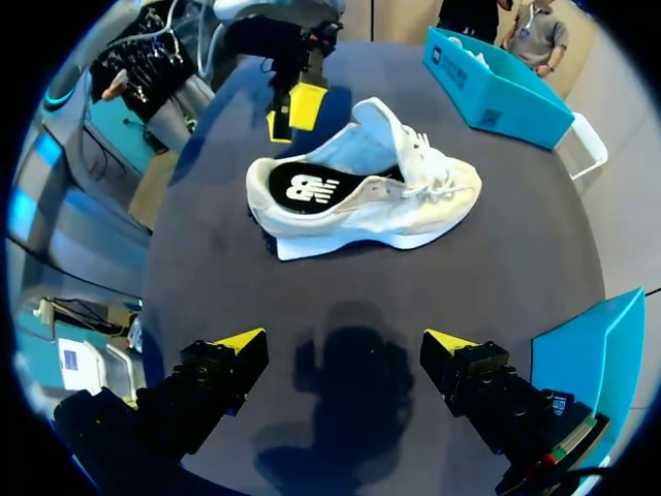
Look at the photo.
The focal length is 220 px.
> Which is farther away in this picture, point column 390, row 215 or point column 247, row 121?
point column 247, row 121
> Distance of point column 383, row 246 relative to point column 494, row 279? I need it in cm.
16 centimeters
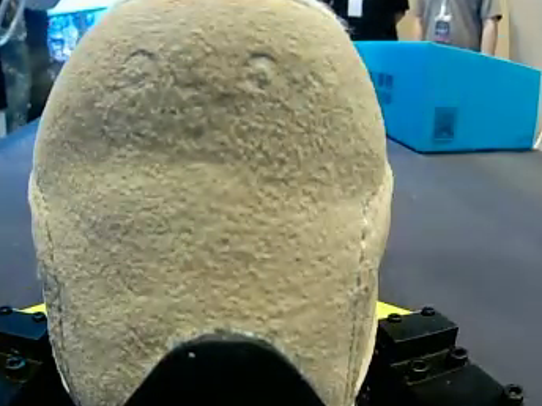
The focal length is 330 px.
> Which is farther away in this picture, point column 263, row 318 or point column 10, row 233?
point column 10, row 233
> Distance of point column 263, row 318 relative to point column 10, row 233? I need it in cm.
23 centimeters
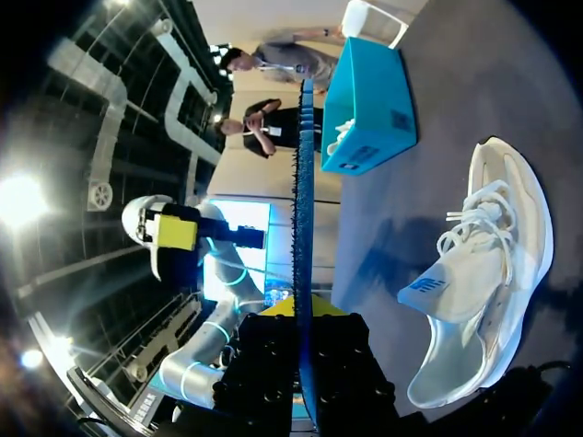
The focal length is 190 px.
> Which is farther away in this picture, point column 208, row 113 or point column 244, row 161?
point column 208, row 113
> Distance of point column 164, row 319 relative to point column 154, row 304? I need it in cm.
65 centimeters
